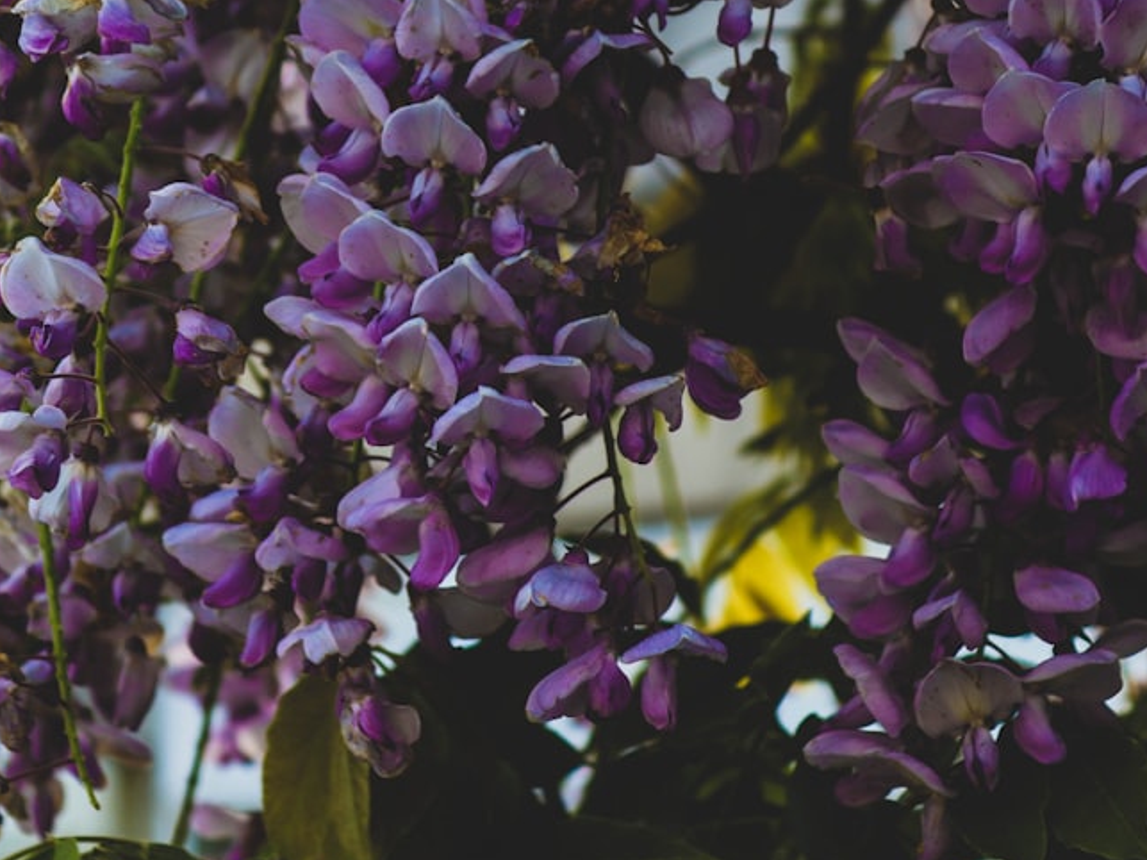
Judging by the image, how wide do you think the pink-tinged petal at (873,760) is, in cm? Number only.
1.3
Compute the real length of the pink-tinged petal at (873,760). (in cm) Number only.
3.1
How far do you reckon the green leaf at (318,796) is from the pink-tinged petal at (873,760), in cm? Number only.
11.6
